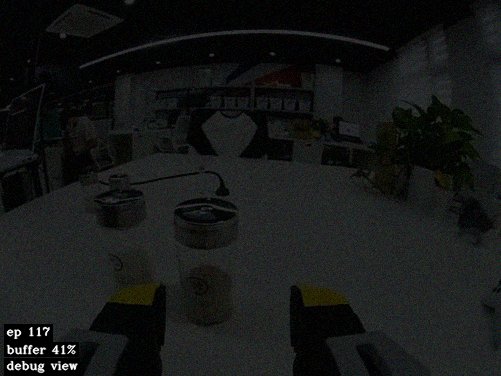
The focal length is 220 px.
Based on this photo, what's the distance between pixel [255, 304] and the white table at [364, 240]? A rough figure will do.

26 centimetres.

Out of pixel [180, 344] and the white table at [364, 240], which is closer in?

Pixel [180, 344].

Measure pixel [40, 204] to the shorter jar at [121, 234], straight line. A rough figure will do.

49 centimetres.

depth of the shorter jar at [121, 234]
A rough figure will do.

17 centimetres.

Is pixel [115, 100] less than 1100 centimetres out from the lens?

Yes.

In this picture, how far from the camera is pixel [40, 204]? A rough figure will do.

38 centimetres.

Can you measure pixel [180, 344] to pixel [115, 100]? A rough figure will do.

670 centimetres.

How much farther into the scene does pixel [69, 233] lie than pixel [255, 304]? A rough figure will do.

8 centimetres.

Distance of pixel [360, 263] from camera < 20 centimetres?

No.

